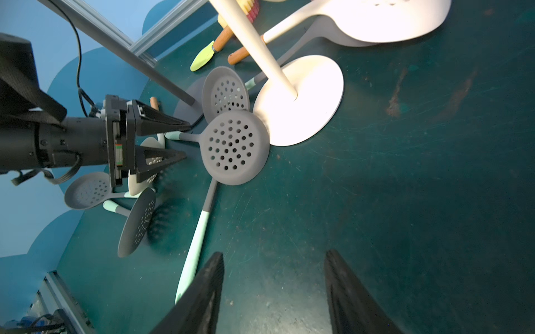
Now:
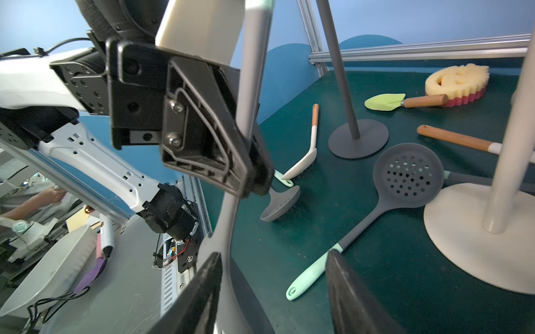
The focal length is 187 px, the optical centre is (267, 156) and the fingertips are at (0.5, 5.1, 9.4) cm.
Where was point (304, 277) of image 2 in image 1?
[184, 273]
